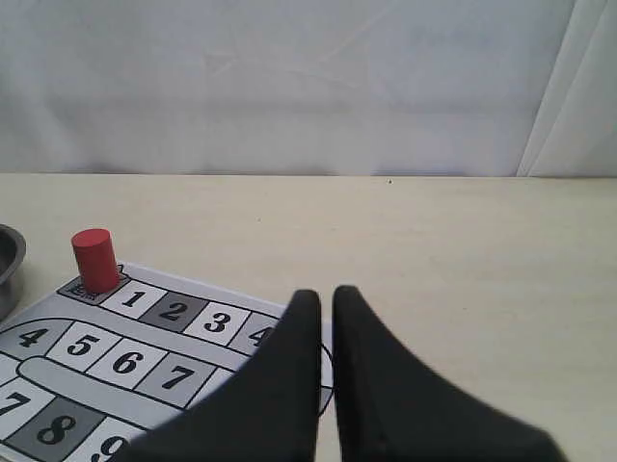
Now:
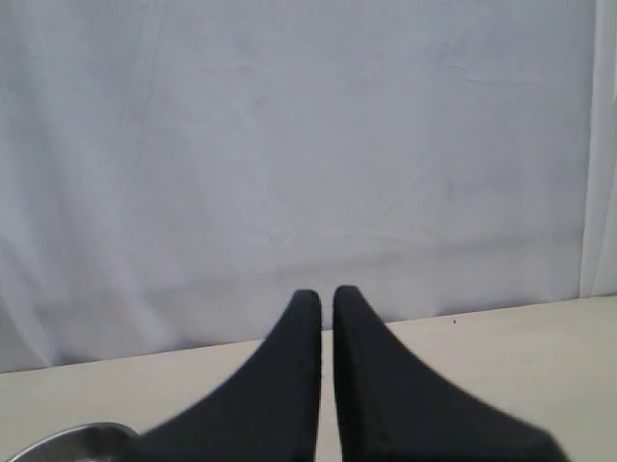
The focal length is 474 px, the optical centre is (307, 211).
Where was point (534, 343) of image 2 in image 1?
[465, 209]
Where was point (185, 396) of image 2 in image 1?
[90, 215]
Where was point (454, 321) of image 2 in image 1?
[389, 182]
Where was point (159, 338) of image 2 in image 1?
[66, 157]
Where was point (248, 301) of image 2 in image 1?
[173, 130]
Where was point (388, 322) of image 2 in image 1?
[322, 176]
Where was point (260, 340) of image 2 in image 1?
[183, 175]
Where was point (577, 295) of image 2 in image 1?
[515, 174]
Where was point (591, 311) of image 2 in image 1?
[524, 189]
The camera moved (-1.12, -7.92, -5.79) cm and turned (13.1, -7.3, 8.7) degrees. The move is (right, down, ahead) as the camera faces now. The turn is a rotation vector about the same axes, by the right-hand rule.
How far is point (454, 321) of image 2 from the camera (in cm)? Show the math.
Same point in image 1: (389, 182)
Lens distortion: small
Without the rotation = (389, 182) rotated by (-13.1, 7.3, -8.7) degrees = (457, 274)
Disparity in y = 274 − 321 = -47 px
Pixels from centre = 274 − 211 = 63 px
Depth = (focal length × move down − pixels from centre × move ahead) / disparity = (474 × (-7.92) − 63 × (-5.79)) / (-47) = (-3754.08 − (-364.77)) / (-47) = -3389.31 / (-47) = 72.1 cm
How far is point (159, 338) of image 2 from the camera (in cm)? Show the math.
Same point in image 1: (66, 157)
Lens distortion: small
Without the rotation = (66, 157) rotated by (-13.1, 7.3, -8.7) degrees = (139, 297)
Disparity in y = 297 − 338 = -41 px
Pixels from centre = 297 − 211 = 86 px
Depth = (focal length × move down − pixels from centre × move ahead) / disparity = (474 × (-7.92) − 86 × (-5.79)) / (-41) = (-3754.08 − (-497.94)) / (-41) = -3256.14 / (-41) = 79.4 cm
